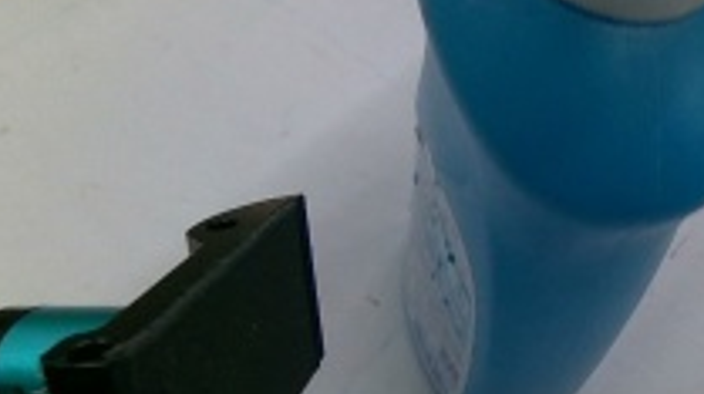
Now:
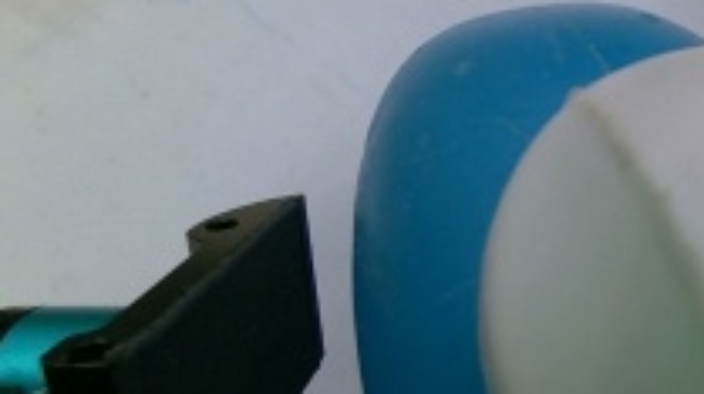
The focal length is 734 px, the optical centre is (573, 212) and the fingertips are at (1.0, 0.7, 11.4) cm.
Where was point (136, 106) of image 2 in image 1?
[160, 55]
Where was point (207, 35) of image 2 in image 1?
[222, 4]
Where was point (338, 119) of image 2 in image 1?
[332, 73]
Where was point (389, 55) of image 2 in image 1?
[377, 29]
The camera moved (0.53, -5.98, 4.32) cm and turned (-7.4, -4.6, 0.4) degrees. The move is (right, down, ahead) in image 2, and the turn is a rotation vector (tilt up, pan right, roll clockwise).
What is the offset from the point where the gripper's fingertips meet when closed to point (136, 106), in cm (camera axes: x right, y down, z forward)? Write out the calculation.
Same point in image 1: (160, 55)
Lens distortion: small
With the camera's turn undone = (160, 55) rotated by (7.4, 4.6, -0.4) degrees = (220, -36)
Shift in y = -36 - 106 = -142 px
Pixels from centre = -36 - 212 = -248 px
Depth = (focal length * move down - pixels from centre * move ahead) / shift = (734 * (-5.98) - (-248) * 4.32) / (-142) = (-4389.32 - (-1071.36)) / (-142) = -3317.96 / (-142) = 23.4 cm
Right of the camera ~ -14.1 cm
Down from the camera ~ -3.4 cm
Offset = (right, down, depth) - fingertips = (-14.1, -3.4, 23.4) - (1.0, 0.7, 11.4) = (-15.1, -4.1, 12.0) cm
Between the fingers? no
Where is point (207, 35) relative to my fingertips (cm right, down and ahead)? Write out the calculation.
Same point in image 1: (222, 4)
Lens distortion: small
With the camera's turn undone = (222, 4) rotated by (7.4, 4.6, -0.4) degrees = (276, -91)
Shift in y = -91 - 35 = -126 px
Pixels from centre = -91 - 212 = -303 px
Depth = (focal length * move down - pixels from centre * move ahead) / shift = (734 * (-5.98) - (-303) * 4.32) / (-126) = (-4389.32 - (-1308.96)) / (-126) = -3080.36 / (-126) = 24.4 cm
Right of the camera = (x - centre x) * depth / focal length = (207 - 573) * 24.4 / 734 = -12.2 cm
Down from the camera = (y - centre y) * depth / focal length = (35 - 212) * 24.4 / 734 = -5.9 cm
Offset = (right, down, depth) - fingertips = (-12.2, -5.9, 24.4) - (1.0, 0.7, 11.4) = (-13.2, -6.6, 13.0) cm
Between the fingers? no
